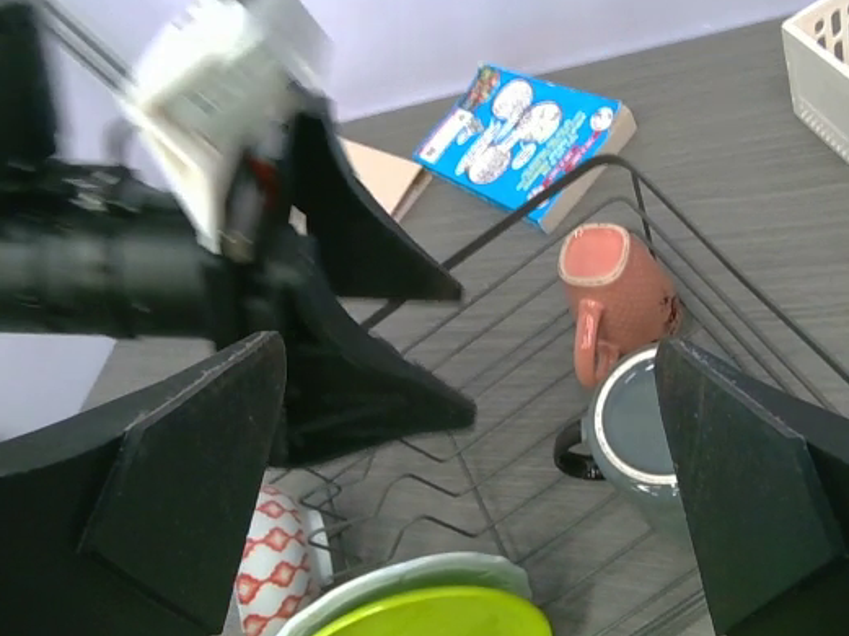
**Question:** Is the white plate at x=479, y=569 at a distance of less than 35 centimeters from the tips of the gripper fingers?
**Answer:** Yes.

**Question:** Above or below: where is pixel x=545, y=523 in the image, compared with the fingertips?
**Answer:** Below.

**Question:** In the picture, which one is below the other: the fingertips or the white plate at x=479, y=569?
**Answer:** The white plate at x=479, y=569.

